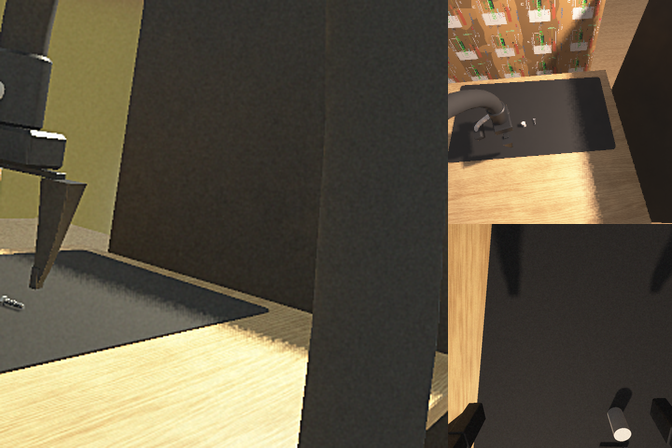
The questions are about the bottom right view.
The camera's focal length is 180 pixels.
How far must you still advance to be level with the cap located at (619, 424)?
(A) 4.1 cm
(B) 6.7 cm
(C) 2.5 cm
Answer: A
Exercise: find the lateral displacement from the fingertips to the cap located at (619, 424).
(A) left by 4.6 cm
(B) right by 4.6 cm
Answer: B
